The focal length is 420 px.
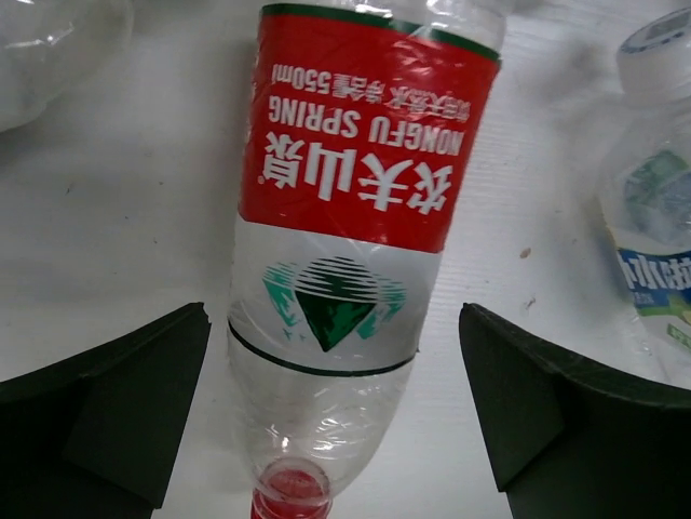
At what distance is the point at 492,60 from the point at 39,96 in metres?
0.131

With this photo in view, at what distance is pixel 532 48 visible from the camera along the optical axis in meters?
0.149

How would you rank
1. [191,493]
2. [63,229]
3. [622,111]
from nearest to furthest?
[63,229], [622,111], [191,493]

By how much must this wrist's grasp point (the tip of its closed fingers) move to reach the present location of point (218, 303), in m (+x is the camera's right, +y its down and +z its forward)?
(-0.044, -0.002, 0.014)

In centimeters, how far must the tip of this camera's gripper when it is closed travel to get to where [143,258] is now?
7.1

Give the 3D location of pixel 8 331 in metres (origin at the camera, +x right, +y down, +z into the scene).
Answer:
(-0.124, 0.024, 0.152)

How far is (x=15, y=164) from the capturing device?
0.435 feet

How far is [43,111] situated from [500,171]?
6.20 inches

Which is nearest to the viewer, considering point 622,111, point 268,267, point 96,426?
point 96,426

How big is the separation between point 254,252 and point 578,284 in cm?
15.6

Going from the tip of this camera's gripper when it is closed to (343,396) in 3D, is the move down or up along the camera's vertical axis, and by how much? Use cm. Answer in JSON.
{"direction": "down", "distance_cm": 2.2}

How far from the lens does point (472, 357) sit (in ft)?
0.444

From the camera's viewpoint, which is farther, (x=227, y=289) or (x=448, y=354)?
(x=448, y=354)

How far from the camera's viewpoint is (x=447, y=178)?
0.343 feet

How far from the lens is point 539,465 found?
0.287ft

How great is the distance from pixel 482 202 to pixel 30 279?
16.9 cm

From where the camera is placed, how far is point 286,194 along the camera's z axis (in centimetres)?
10.0

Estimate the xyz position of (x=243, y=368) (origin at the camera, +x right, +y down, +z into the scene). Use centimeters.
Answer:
(-3.0, 3.0, 12.2)

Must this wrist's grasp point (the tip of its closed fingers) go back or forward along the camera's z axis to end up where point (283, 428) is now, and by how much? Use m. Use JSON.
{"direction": "back", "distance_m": 0.021}

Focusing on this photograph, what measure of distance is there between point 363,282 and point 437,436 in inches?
5.58

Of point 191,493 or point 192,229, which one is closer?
point 192,229

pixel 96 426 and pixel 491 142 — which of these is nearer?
pixel 96 426

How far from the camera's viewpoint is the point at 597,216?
0.594ft

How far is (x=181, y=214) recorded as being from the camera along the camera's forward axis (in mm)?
148

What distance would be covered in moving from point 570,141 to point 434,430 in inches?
5.77

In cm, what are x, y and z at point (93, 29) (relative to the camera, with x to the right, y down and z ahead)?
(-7.5, -6.9, 12.3)

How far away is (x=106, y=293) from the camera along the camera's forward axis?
0.154 m
